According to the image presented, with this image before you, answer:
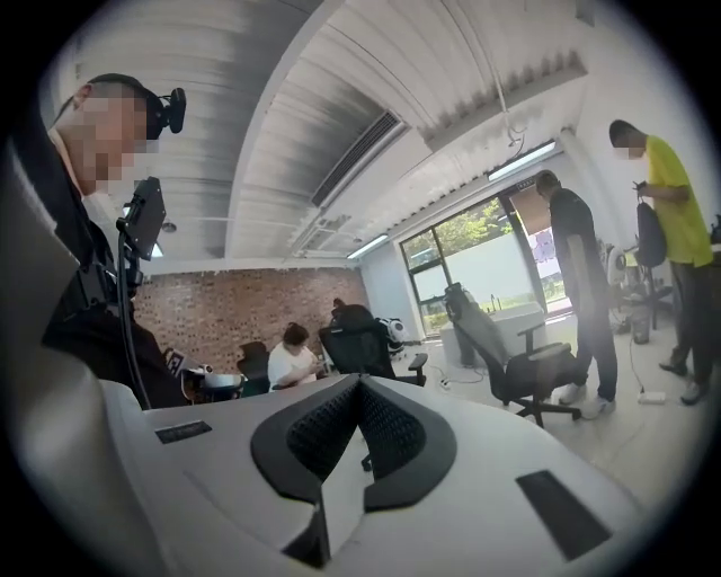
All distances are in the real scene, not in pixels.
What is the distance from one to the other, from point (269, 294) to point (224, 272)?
1456 millimetres

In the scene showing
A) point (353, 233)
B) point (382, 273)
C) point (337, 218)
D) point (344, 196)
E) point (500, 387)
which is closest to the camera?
point (500, 387)

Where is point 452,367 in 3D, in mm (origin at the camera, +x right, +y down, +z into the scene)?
(2049, 1782, 3112)

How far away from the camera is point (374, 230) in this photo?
5837mm

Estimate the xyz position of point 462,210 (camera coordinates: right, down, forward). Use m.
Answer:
(3.417, -2.385, 4.670)

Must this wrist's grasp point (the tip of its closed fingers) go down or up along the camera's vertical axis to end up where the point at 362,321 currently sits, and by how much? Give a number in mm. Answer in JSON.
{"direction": "down", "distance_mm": 253}

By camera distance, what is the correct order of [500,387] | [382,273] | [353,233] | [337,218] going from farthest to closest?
[382,273] → [353,233] → [337,218] → [500,387]

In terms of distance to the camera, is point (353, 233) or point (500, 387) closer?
point (500, 387)

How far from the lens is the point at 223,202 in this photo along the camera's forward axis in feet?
8.74

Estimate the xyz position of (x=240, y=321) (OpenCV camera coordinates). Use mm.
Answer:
(-3121, 1012, 4014)

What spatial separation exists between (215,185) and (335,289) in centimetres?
492.0

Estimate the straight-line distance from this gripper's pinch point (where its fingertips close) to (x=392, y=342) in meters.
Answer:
5.00

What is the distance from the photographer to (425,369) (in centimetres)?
352.7

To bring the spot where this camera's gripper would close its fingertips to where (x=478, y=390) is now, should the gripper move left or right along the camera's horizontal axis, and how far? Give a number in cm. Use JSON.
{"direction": "right", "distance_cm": 184.1}

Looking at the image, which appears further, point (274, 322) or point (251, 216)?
point (274, 322)

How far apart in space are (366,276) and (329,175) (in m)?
5.15

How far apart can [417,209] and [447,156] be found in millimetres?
2146

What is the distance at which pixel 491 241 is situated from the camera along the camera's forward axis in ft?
13.78

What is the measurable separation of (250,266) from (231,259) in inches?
23.58

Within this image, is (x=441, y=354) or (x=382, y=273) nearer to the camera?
(x=441, y=354)

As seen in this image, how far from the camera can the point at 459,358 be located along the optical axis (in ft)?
10.48

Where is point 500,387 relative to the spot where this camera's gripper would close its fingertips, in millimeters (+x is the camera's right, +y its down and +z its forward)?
(1339, 894, 1026)

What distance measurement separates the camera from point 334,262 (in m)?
6.74

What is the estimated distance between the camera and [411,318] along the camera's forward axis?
235.47 inches

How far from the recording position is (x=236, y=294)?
411.7cm

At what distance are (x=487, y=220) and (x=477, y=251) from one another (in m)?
1.03

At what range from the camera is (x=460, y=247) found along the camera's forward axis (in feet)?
16.12
